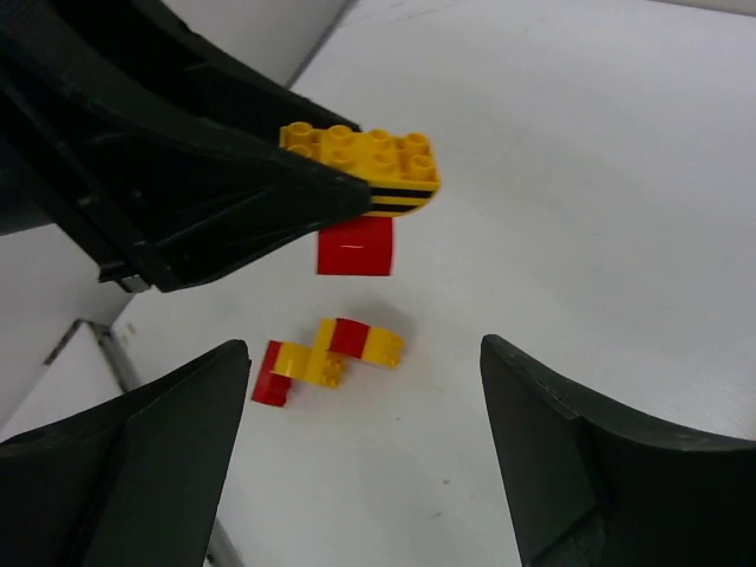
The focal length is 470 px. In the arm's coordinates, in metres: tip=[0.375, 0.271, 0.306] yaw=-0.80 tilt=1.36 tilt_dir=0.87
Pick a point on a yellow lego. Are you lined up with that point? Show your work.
Yellow lego: pixel (384, 345)
Going straight down, the gripper lands at: (529, 447)
Offset right in the picture ≈ -0.108 m
Offset up in the picture ≈ 0.091 m
Picture right, in the arm's axes = (cos(yaw), sin(yaw)) = (cos(-0.80), sin(-0.80)) = (0.697, -0.717)
Picture up, in the arm's axes = (-sin(yaw), cos(yaw)) = (0.717, 0.697)
Move = offset right * picture right + offset up * picture up = -0.108 * (0.697, -0.717) + 0.091 * (0.717, 0.697) = (-0.010, 0.141) m
Goal = tip + move = (0.375, 0.271) + (-0.010, 0.141) = (0.365, 0.412) m
Length of the move = sqrt((-0.010)^2 + 0.141^2) = 0.141 m
Lined up (within 0.02 m)? 0.141 >= 0.02, so no
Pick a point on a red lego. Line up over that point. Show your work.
Red lego: pixel (356, 247)
Going straight down, the gripper lands at: (529, 447)
Offset right in the picture ≈ -0.014 m
Offset up in the picture ≈ 0.050 m
Picture right, in the arm's axes = (cos(yaw), sin(yaw)) = (cos(-0.80), sin(-0.80)) = (0.697, -0.717)
Picture up, in the arm's axes = (-sin(yaw), cos(yaw)) = (0.717, 0.697)
Move = offset right * picture right + offset up * picture up = -0.014 * (0.697, -0.717) + 0.050 * (0.717, 0.697) = (0.026, 0.045) m
Goal = tip + move = (0.375, 0.271) + (0.026, 0.045) = (0.401, 0.316) m
Length of the move = sqrt(0.026^2 + 0.045^2) = 0.052 m
Lined up to begin with (within 0.02 m)? 0.052 >= 0.02, so no
